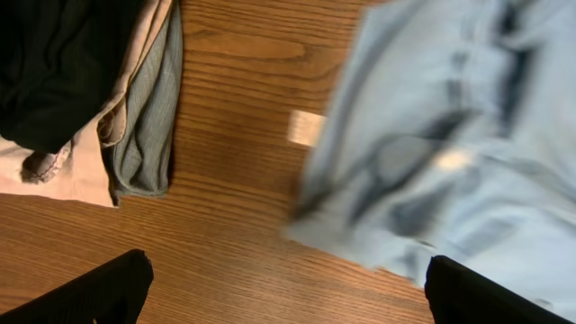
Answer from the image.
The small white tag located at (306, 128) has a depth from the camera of 240 millimeters.
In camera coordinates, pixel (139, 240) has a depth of 280 millimeters.
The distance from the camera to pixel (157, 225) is 274 millimeters.
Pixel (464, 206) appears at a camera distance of 234 millimeters.
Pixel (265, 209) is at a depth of 257 millimeters.
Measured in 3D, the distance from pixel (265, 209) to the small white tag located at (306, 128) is 79 millimeters.
